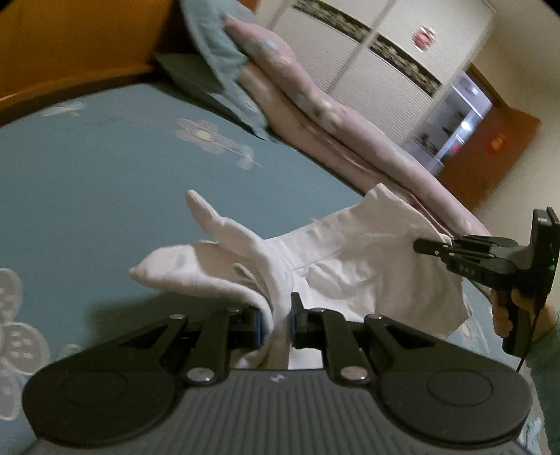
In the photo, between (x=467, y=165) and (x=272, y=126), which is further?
(x=467, y=165)

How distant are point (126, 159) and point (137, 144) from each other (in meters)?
0.06

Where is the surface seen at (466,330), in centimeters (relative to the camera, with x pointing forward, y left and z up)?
(60.2, -57.6, -28.1)

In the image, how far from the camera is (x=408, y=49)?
5.294 ft

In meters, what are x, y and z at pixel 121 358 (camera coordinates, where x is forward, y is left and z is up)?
(0.062, 0.047, -0.036)

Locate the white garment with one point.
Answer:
(354, 259)

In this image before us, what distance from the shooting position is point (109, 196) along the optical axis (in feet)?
1.05

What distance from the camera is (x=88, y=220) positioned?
0.28 metres

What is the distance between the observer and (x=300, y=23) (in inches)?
67.20

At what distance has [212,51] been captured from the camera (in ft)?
1.98

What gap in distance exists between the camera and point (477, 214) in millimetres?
2140

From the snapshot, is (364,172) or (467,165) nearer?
(364,172)

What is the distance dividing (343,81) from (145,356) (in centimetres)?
240.9

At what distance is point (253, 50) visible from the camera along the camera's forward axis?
657 millimetres

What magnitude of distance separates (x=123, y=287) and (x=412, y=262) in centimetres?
34.8

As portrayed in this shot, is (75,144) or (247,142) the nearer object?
(75,144)

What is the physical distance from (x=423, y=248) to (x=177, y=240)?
0.32 m

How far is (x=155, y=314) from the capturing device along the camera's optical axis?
252 millimetres

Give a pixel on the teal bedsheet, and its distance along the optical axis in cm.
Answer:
[88, 196], 29.9 cm
